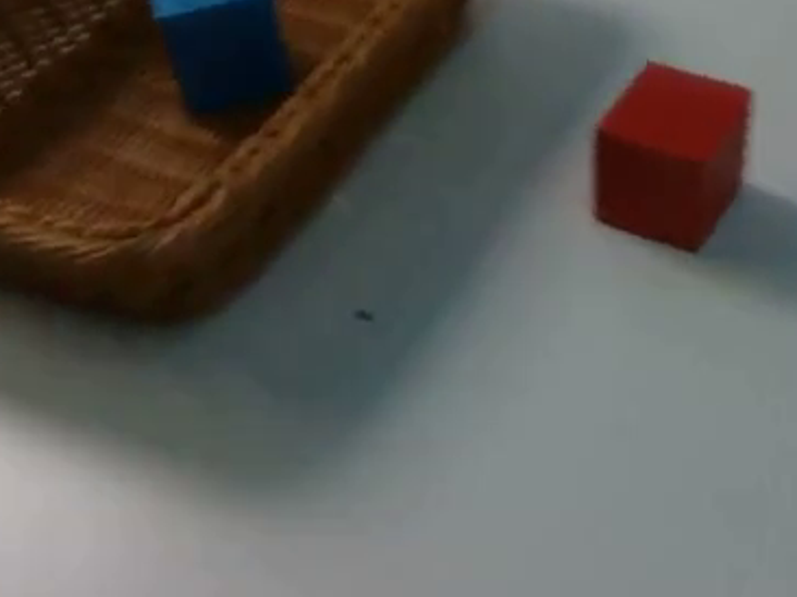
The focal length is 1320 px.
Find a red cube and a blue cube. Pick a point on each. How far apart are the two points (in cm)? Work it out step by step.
Red cube: at (669, 151), depth ≈ 52.0 cm
Blue cube: at (218, 18), depth ≈ 58.0 cm
Offset across the image ≈ 20.3 cm
Depth offset = 58.0 - 52.0 = 6.0 cm
Total distance = sqrt(offset across the image^2 + depth offset^2) = sqrt(20.3^2 + 6.0^2) = 21.2 cm
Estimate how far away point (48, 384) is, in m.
0.524
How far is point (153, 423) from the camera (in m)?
0.508
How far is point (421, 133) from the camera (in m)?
0.615
